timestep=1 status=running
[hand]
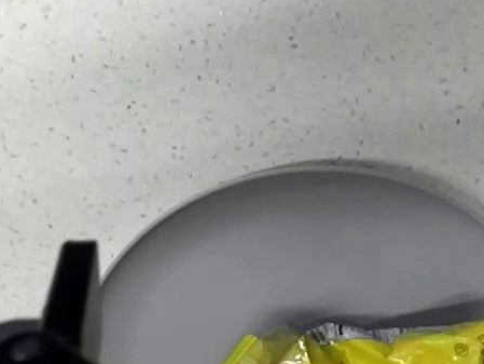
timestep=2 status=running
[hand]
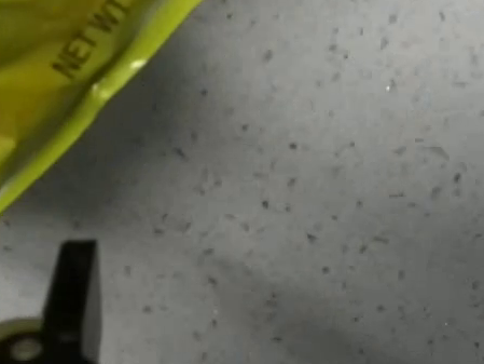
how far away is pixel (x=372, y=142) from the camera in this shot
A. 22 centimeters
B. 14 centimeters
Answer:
A.
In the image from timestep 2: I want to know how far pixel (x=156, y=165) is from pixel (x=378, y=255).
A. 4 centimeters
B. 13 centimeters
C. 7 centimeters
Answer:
C.
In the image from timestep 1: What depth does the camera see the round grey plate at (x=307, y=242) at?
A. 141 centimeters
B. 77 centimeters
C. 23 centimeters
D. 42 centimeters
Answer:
D.
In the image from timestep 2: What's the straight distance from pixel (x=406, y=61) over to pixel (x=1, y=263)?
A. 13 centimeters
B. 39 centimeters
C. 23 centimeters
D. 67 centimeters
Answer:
A.
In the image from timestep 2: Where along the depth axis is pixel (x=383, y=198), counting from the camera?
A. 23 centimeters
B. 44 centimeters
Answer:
A.
